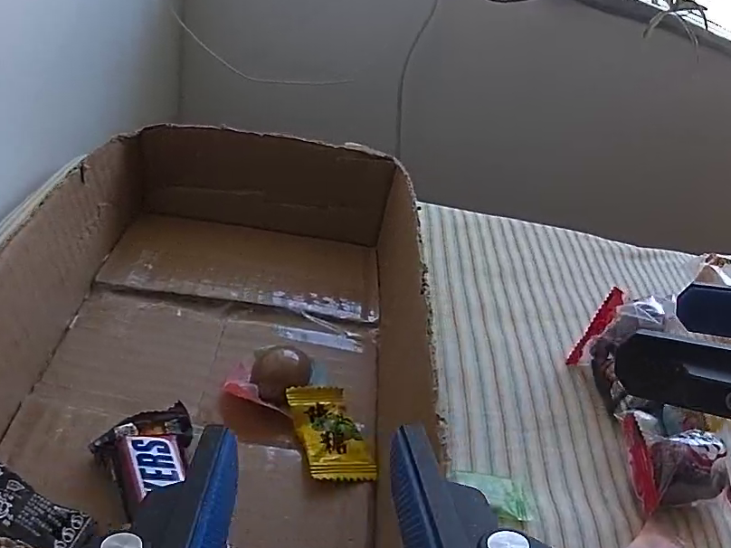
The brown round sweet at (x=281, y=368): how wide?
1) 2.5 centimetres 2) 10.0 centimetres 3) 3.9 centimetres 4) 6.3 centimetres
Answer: 1)
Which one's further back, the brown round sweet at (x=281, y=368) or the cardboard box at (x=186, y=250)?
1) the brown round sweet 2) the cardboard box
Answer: 2)
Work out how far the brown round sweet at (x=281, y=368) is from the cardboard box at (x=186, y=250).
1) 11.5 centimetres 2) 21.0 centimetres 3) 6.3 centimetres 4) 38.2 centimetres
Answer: 1)
